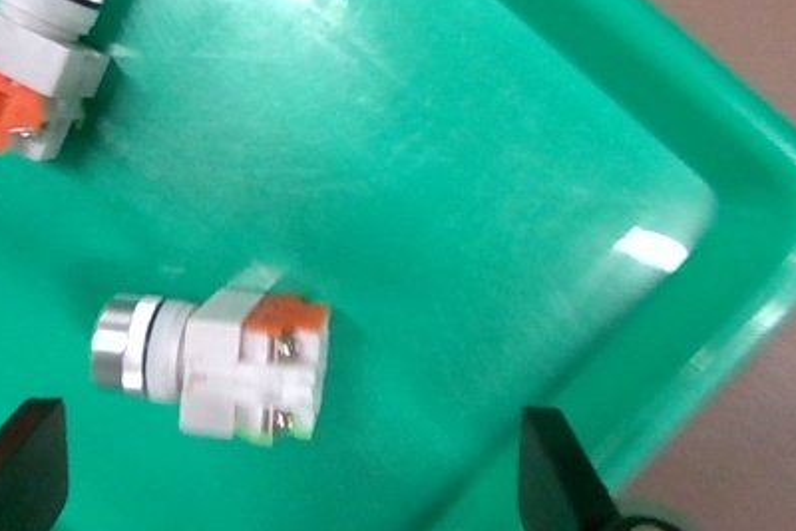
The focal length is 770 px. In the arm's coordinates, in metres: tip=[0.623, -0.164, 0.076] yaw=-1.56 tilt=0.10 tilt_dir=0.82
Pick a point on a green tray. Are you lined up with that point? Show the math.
Green tray: pixel (534, 172)
Going straight down, the gripper lands at: (312, 396)
Error right in the picture: about 0.063 m
Error up in the picture: about 0.056 m
Picture right, in the arm's axes = (cos(yaw), sin(yaw)) = (cos(-1.56), sin(-1.56)) = (0.011, -1.000)
Picture up, in the arm's axes = (-sin(yaw), cos(yaw)) = (1.000, 0.011)
Move = error right * picture right + error up * picture up = 0.063 * (0.011, -1.000) + 0.056 * (1.000, 0.011) = (0.057, -0.062) m
New position = tip + move = (0.623, -0.164) + (0.057, -0.062) = (0.680, -0.226) m
Length of the move = sqrt(0.057^2 + (-0.062)^2) = 0.084 m
Lined up (within 0.02 m)? 0.084 >= 0.02, so no
